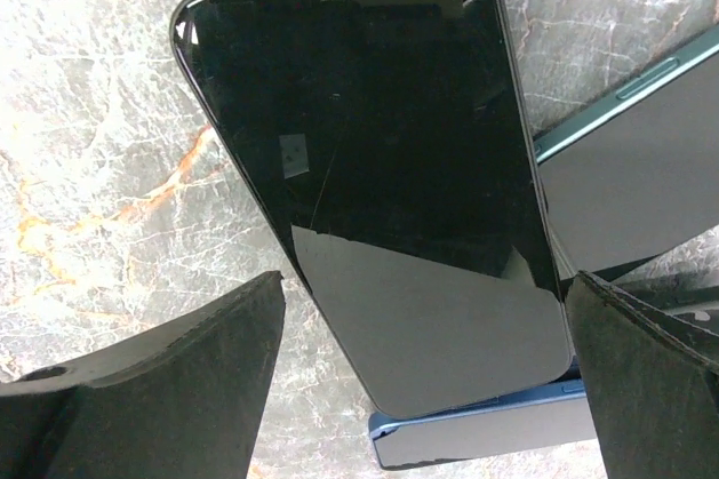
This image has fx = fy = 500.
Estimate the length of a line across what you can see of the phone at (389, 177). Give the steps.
True size ≈ 7.3 cm
Endpoints: (262, 210), (531, 141)
Size in pixels = √((531 − 262)² + (210 − 141)²) = 278 px
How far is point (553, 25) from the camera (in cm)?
12.4
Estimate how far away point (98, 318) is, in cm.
15.9
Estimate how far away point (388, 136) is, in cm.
12.2
